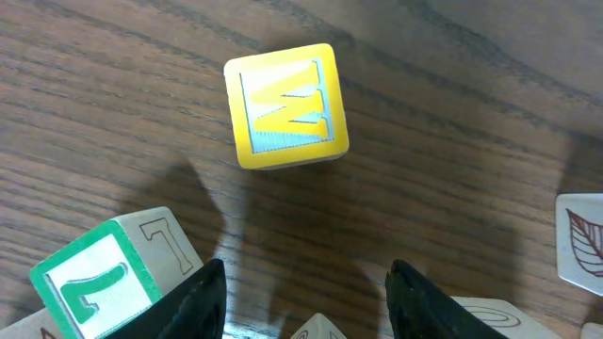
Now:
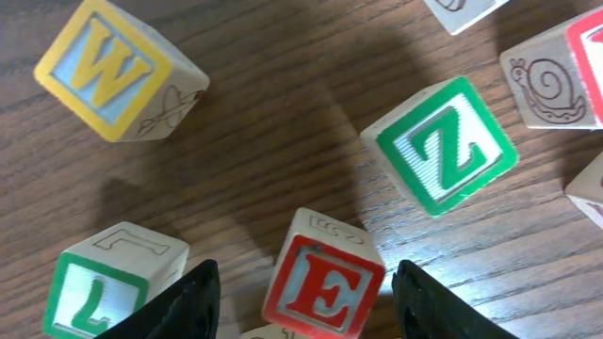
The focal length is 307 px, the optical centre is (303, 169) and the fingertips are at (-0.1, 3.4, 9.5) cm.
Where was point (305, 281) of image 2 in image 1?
out of view
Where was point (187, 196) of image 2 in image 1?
[242, 231]
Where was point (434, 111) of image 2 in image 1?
out of view
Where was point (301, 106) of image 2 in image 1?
[395, 235]
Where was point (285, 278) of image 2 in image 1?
out of view
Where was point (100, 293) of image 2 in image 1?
[113, 281]
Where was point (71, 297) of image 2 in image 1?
[84, 263]
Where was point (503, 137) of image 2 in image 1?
out of view
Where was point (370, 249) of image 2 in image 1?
out of view
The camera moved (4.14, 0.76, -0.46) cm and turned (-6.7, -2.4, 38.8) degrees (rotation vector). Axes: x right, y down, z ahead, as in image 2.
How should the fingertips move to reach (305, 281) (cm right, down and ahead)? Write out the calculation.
Same point in image 1: out of view, so can't triangulate
Estimated depth ≈ 9.0 cm
Right of the camera = (x - centre x) × depth / focal length = (305 - 303) × 9.0 / 307 = 0.1 cm
Down from the camera = (y - centre y) × depth / focal length = (281 - 169) × 9.0 / 307 = 3.3 cm
Offset = (right, down, depth) - fingertips = (0.1, 3.3, 9.0) - (-0.1, 3.4, 9.5) = (0.2, -0.1, -0.5) cm
Between the fingers? yes
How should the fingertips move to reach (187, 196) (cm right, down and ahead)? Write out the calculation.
Same point in image 1: (242, 231)
Lens distortion: small
Without the rotation = (242, 231) rotated by (6.7, 2.4, -38.8) degrees = (295, 216)
Disparity in x = 295 - 187 = 108 px
Pixels from centre = 295 - 303 = -8 px
Depth = (focal length × move right - pixels from centre × move ahead) / disparity = (307 × 4.14 - (-8) × (-0.46)) / 108 = (1270.98 - 3.68) / 108 = 1267.3 / 108 = 11.7 cm
Right of the camera = (x - centre x) × depth / focal length = (187 - 303) × 11.7 / 307 = -4.4 cm
Down from the camera = (y - centre y) × depth / focal length = (196 - 169) × 11.7 / 307 = 1.0 cm
Offset = (right, down, depth) - fingertips = (-4.4, 1.0, 11.7) - (-0.1, 3.4, 9.5) = (-4.3, -2.4, 2.2) cm
Between the fingers? no
